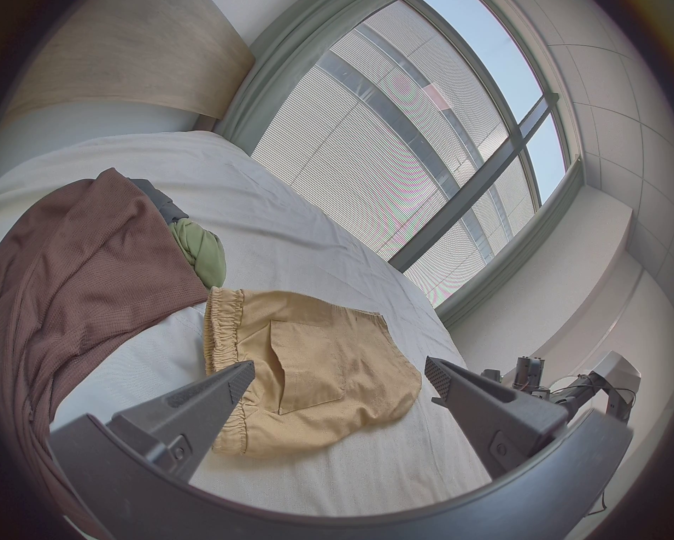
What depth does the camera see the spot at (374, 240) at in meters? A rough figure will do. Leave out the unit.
1.4
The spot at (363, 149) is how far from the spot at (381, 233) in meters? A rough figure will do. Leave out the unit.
0.6
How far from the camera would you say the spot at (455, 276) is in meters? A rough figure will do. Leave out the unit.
1.6
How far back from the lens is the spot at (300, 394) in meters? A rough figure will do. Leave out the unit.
0.2
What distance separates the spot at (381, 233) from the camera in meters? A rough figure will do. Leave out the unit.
1.4
